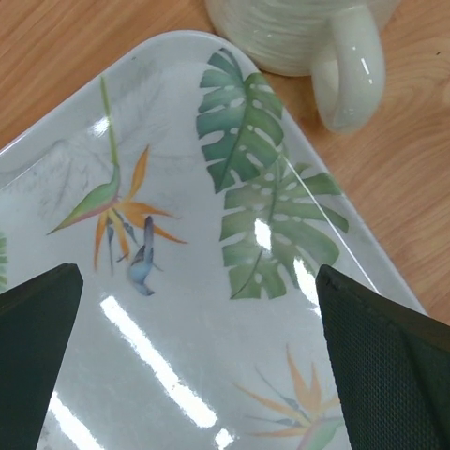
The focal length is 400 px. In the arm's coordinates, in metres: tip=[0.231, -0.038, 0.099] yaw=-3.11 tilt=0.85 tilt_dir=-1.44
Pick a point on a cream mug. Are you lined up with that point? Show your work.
Cream mug: at (311, 37)
Going straight down, the gripper lands at: (215, 254)
Gap right in the image ≈ 0.046 m
Gap up in the image ≈ 0.098 m
Image right, in the arm's axes = (cos(yaw), sin(yaw)) = (cos(-3.11), sin(-3.11)) = (-1.000, -0.032)
Image up, in the arm's axes = (-sin(yaw), cos(yaw)) = (0.032, -1.000)
Move = gap right × image right + gap up × image up = 0.046 × (-1.000, -0.032) + 0.098 × (0.032, -1.000) = (-0.043, -0.099) m
Target = tip + move = (0.231, -0.038) + (-0.043, -0.099) = (0.188, -0.137) m
Length of the move = √((-0.043)² + (-0.099)²) = 0.108 m
Lined up (within 0.02 m)? 0.108 ≥ 0.02, so no
